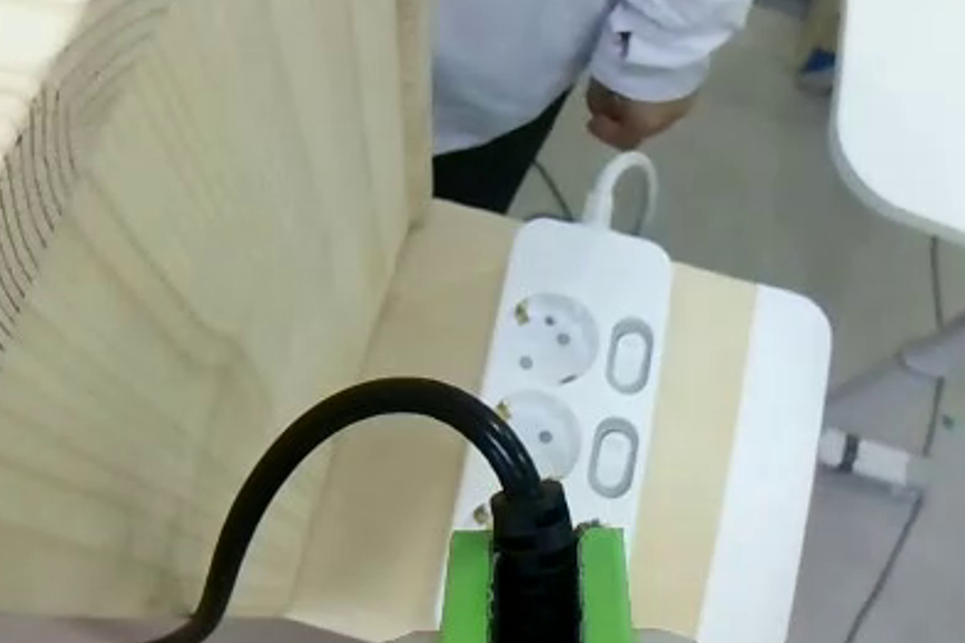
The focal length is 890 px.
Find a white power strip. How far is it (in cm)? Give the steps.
Pixel: (570, 376)
Edge pixels: (486, 370), (654, 396)
Apparent span = √((654 - 486)² + (396 - 370)²) = 170 px
Actual span ≈ 6.6 cm
Depth = focal length · actual span / apparent span = 890 · 6.6 / 170 = 34.6 cm
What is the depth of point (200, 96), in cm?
13.6
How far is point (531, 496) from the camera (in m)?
0.144
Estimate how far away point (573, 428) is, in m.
0.340
